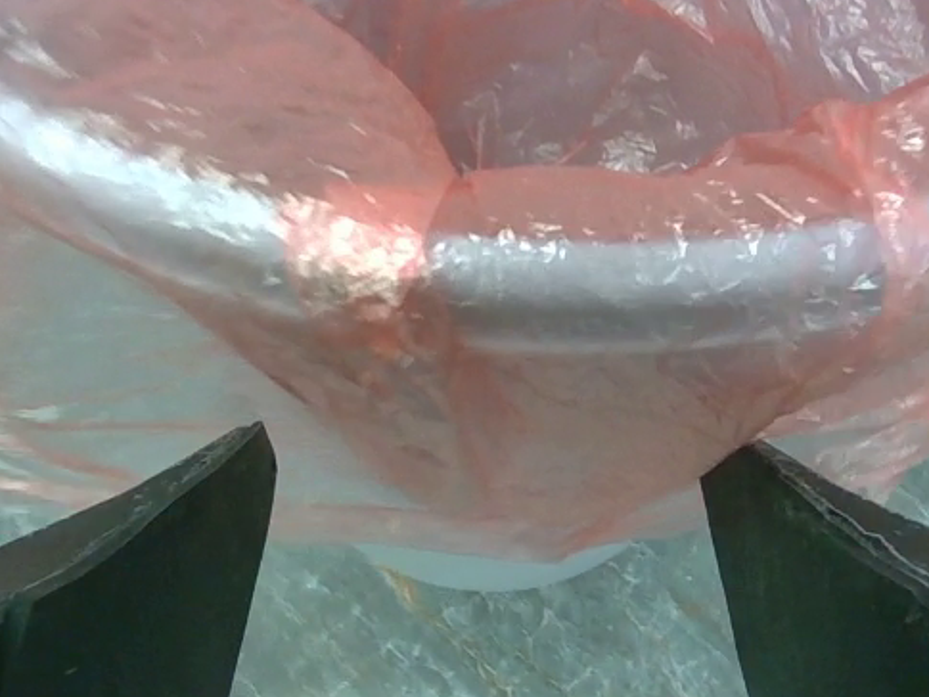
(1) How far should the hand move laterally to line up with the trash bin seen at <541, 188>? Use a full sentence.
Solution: Lining my fingers up with the trash bin seen at <541, 188> takes a sideways move of 7 millimetres right.
